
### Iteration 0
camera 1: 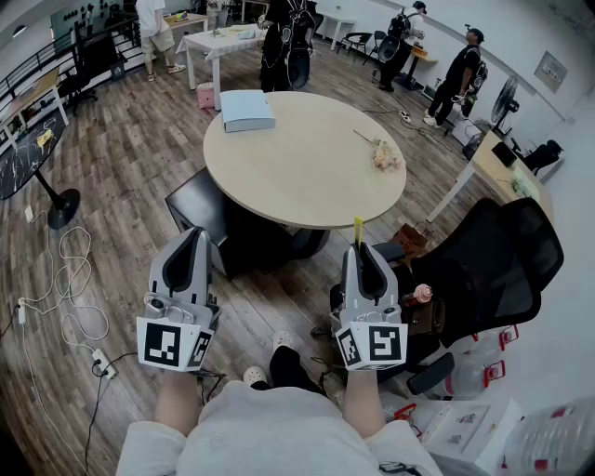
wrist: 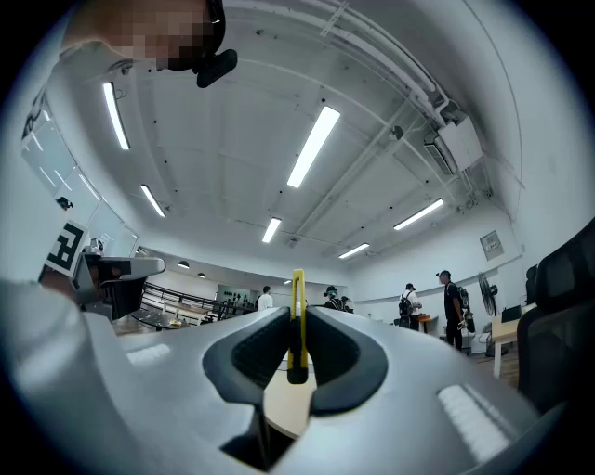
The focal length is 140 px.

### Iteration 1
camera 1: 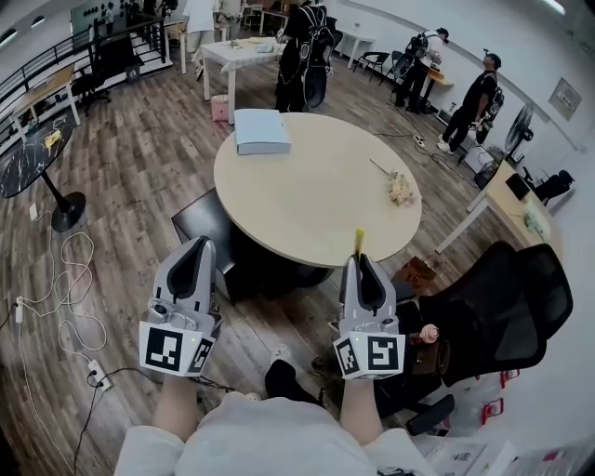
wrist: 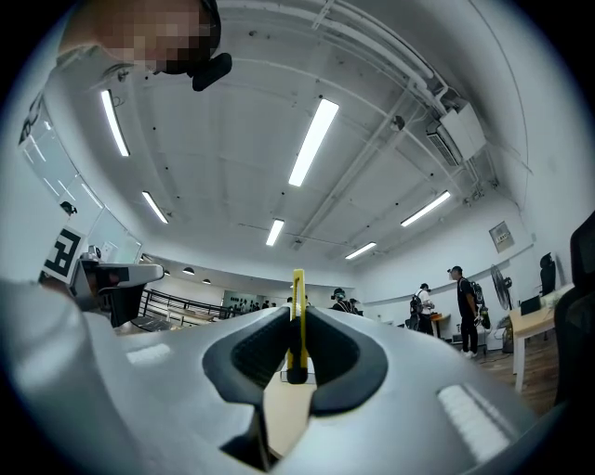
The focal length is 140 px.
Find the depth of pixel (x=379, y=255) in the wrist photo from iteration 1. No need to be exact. 4.9 metres
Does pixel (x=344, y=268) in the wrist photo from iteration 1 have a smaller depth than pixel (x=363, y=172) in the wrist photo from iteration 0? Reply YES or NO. NO
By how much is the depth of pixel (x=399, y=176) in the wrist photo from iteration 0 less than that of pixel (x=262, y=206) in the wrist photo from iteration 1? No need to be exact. 1.3 metres
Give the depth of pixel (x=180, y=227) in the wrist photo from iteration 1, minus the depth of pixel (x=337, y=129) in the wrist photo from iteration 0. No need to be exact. 2.2 metres
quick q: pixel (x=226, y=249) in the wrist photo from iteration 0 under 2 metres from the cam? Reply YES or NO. NO
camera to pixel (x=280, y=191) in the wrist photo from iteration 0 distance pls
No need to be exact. 3.3 metres
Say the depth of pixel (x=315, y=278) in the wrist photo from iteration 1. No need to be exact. 5.3 metres
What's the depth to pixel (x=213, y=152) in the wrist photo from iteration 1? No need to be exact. 2.4 metres
